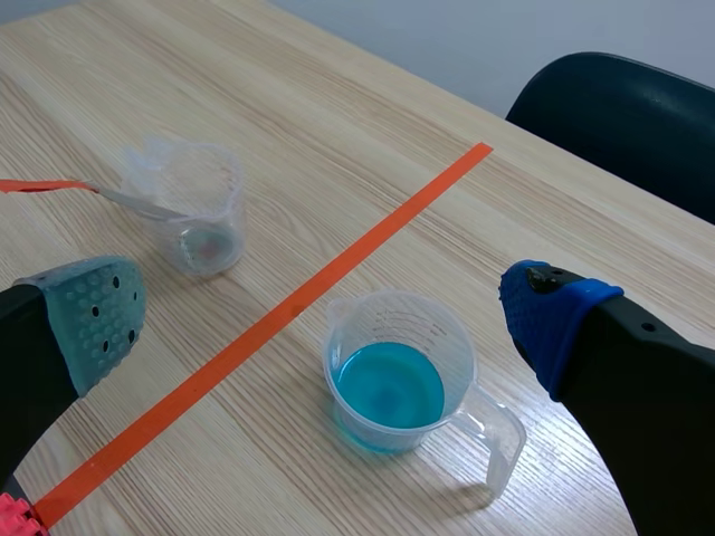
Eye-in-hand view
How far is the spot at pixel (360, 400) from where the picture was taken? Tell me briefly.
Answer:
About 301mm.
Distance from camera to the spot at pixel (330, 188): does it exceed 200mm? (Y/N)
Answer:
Y.
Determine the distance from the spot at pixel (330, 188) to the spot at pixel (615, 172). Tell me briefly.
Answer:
My estimate is 358mm.
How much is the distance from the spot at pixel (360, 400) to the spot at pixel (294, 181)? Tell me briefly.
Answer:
Around 264mm.
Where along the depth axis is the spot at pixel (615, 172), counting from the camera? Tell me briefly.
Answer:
Around 541mm.
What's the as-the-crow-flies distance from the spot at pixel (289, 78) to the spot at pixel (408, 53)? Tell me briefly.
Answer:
Straight line: 510mm.
